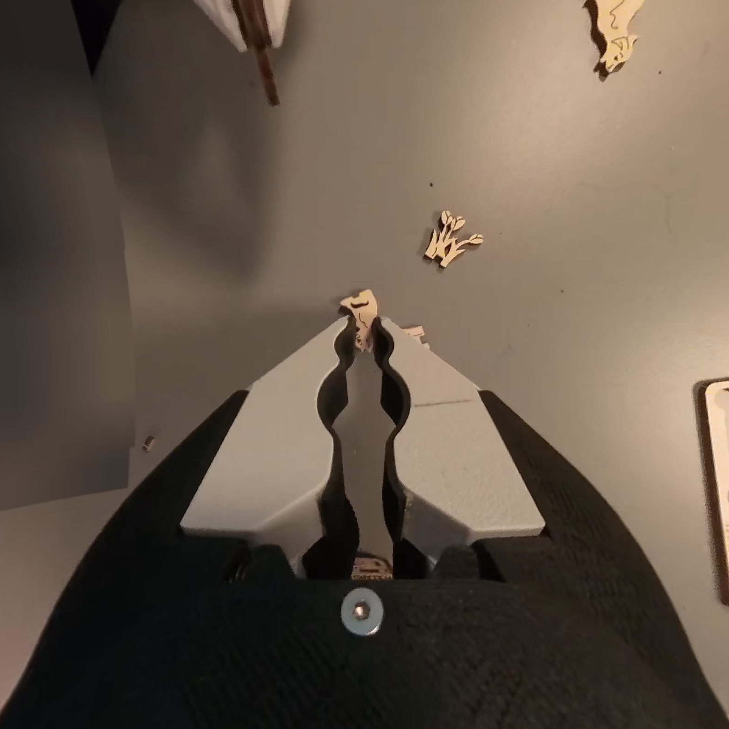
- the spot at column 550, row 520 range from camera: 66 mm
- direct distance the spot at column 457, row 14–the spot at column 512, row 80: 34 mm
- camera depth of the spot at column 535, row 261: 145 mm
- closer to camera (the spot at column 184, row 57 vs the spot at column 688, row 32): the spot at column 688, row 32
